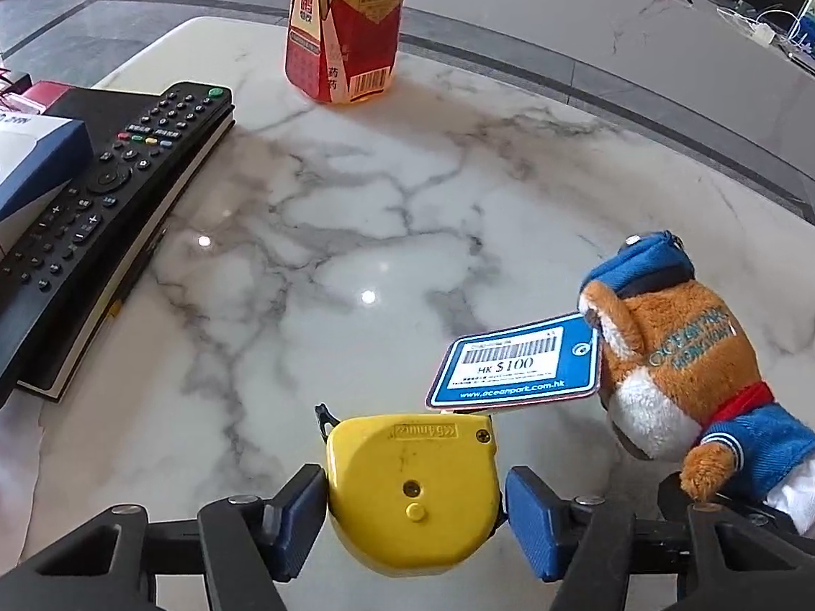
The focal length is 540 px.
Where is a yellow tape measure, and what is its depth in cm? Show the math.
Position in the image: (412, 479)
Endpoints: (329, 498), (498, 487)
Size in pixels = √((498 − 329)² + (498 − 487)²) = 169 px
Real size ≈ 4.2 cm
Depth = focal length × real size / size in pixels = 540 × 4.2 / 169 = 13.4 cm
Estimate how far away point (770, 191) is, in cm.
116.1
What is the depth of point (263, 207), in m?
0.260
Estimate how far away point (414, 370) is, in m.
0.222
